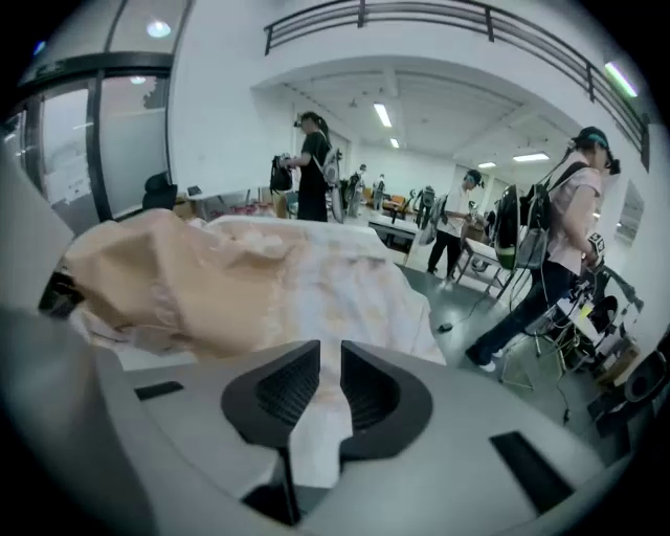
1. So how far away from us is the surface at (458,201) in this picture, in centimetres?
The surface at (458,201) sits about 153.8 centimetres away.
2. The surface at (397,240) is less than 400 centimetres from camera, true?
yes
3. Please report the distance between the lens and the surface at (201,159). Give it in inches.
It's about 60.6 inches away.
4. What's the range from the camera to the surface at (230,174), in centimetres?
202.7 centimetres or so.
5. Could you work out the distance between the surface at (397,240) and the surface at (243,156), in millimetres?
2753 millimetres
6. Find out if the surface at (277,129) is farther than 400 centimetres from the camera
no
